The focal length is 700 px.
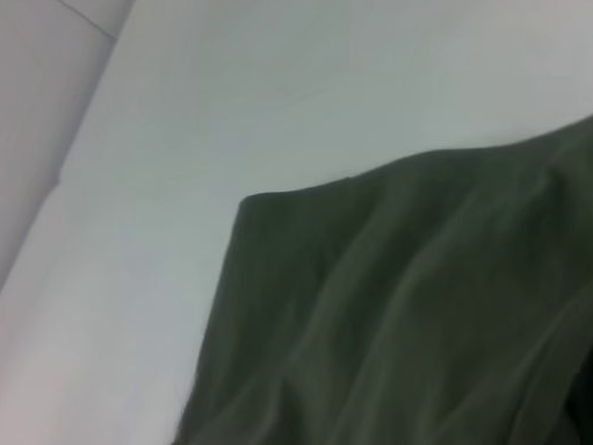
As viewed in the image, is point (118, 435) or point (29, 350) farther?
point (29, 350)

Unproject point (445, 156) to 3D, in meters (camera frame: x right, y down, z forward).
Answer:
(0.073, -0.033, 0.348)

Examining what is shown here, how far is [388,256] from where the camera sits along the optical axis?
1.116ft

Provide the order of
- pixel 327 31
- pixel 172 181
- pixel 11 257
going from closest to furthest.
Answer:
pixel 327 31 < pixel 172 181 < pixel 11 257

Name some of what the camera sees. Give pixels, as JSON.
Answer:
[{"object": "shirt", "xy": [403, 334]}]

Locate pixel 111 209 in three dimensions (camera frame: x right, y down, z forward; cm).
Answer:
(-17.7, -1.2, 67.1)

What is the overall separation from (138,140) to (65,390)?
0.863 ft

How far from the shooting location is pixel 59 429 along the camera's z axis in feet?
1.749

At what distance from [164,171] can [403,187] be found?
12.42 inches

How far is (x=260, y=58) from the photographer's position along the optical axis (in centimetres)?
57.9

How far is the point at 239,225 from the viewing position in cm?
46.2

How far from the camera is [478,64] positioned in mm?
374

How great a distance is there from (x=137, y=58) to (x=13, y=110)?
0.542ft

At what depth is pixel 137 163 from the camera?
2.222ft

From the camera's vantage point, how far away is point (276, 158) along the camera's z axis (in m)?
0.483

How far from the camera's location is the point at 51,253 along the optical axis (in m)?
0.736

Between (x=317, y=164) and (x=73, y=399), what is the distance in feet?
0.883

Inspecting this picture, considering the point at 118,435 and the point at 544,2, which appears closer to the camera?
the point at 544,2
